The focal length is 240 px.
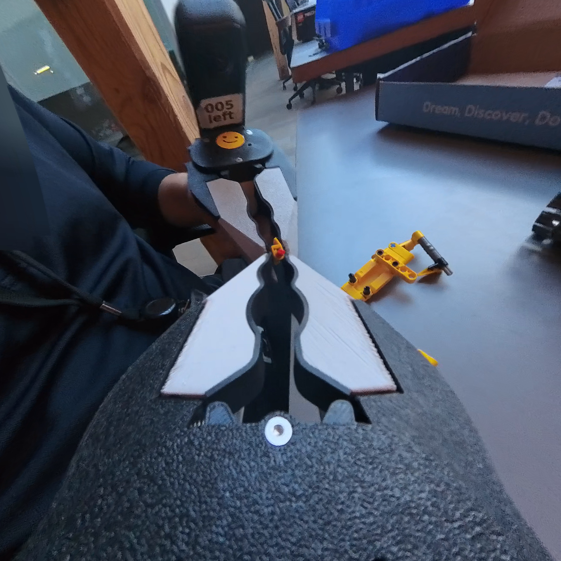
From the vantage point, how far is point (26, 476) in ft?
0.449

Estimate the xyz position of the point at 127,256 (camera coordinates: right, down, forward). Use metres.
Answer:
(-0.159, -0.025, 0.245)

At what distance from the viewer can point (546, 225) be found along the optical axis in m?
0.183

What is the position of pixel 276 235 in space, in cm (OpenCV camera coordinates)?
(-0.3, -3.3, 17.6)

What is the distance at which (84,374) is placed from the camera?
0.171m

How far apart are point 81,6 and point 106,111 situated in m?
2.975

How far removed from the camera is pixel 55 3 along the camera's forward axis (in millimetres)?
534

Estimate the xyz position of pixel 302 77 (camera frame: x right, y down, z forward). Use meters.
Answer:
(0.053, -0.494, 0.573)

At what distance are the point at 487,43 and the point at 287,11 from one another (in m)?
4.868

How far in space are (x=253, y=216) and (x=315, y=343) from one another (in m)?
0.183

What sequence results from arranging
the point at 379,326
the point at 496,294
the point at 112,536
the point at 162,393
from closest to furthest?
1. the point at 112,536
2. the point at 162,393
3. the point at 379,326
4. the point at 496,294

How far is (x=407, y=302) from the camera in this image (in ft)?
0.652

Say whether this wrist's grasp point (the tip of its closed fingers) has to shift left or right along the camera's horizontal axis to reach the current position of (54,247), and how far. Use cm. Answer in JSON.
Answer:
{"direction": "left", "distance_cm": 18.7}

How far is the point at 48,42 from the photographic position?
2.175m

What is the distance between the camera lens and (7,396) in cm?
14.5

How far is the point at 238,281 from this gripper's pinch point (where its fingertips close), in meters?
0.051

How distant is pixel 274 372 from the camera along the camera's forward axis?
0.639ft

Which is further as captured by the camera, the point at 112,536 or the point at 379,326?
the point at 379,326

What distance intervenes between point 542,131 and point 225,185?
1.107 feet

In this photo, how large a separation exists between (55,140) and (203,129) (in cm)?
18.5

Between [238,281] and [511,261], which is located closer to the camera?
[238,281]

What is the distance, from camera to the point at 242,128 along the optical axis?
225mm

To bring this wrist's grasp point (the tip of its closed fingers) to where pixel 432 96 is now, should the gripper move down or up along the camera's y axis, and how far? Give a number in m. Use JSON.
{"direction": "up", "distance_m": 0.232}

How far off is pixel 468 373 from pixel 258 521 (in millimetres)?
173

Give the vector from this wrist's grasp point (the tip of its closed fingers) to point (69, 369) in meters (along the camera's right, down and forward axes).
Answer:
(-0.151, 0.078, 0.016)

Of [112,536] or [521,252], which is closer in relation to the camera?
[112,536]

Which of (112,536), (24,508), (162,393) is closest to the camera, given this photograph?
(112,536)
